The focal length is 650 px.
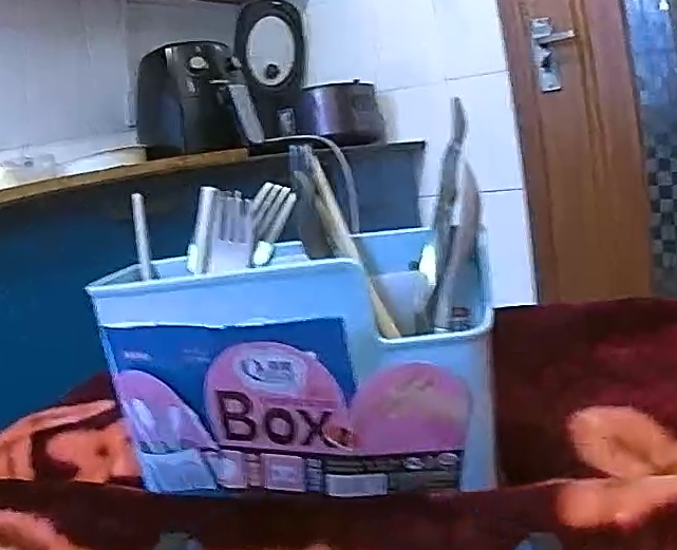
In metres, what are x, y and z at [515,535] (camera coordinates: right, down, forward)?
(0.068, 0.098, 0.227)

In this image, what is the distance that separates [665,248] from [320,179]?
50.88 inches

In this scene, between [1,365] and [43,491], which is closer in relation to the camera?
[43,491]

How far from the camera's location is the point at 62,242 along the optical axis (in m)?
0.847

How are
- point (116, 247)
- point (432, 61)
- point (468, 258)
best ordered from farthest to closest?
point (432, 61) > point (116, 247) > point (468, 258)

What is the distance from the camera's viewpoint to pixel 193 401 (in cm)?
28.2

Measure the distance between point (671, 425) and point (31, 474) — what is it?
0.406 m

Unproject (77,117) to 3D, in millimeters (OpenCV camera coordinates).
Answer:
(-610, -388, 1418)

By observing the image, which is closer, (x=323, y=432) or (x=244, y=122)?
(x=323, y=432)

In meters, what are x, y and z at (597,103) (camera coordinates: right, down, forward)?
(0.583, -0.409, 1.373)

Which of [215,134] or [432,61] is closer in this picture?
[215,134]

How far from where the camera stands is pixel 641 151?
134.5 centimetres

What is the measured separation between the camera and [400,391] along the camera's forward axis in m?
0.263

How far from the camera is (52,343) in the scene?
0.825 m

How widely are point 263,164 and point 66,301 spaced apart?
48.1cm

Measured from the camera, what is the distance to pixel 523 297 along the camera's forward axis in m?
1.602

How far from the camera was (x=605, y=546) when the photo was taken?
208 millimetres

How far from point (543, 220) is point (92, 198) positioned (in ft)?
3.425

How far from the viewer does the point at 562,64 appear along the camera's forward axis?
4.580 feet

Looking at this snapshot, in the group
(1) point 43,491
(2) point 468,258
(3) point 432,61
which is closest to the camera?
(2) point 468,258

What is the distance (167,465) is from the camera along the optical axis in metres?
0.307

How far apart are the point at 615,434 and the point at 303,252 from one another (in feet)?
0.607

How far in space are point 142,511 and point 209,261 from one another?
0.136 m
